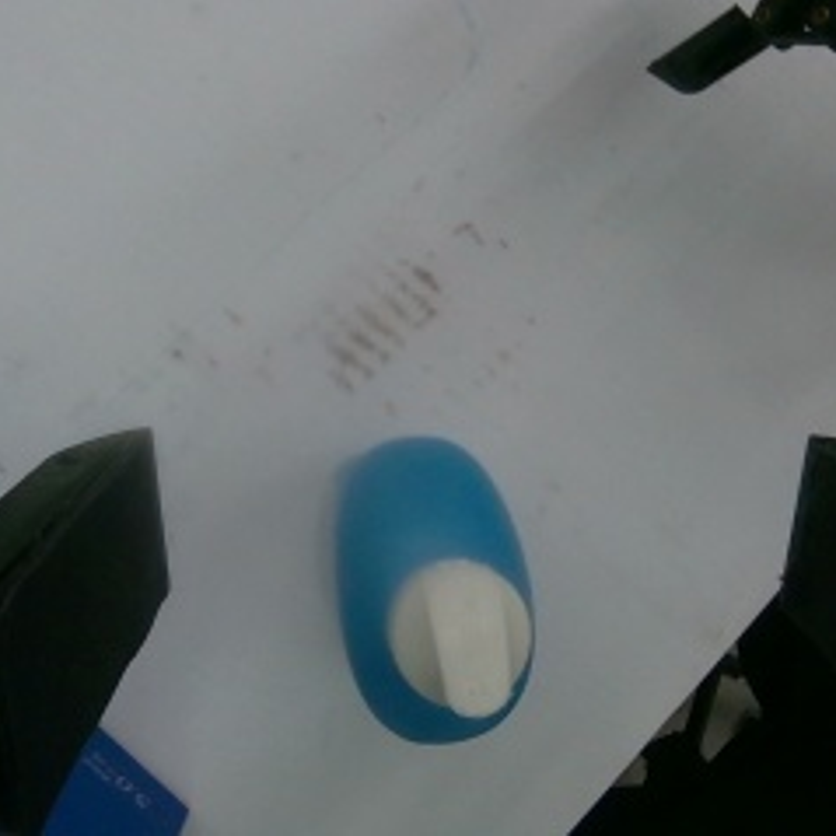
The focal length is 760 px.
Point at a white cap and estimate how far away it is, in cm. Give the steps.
Pixel: (459, 617)
Edges: (395, 601), (524, 666)
Apparent size = sqrt((524 - 395)^2 + (666 - 601)^2) = 144 px
Actual size ≈ 3.3 cm
Distance from the camera = focal length * actual size / apparent size = 760 * 3.3 / 144 = 17.4 cm
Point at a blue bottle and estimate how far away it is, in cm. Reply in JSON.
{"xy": [435, 578], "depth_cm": 17.8}
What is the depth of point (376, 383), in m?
0.37
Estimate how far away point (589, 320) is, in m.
0.39
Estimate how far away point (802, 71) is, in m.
0.41
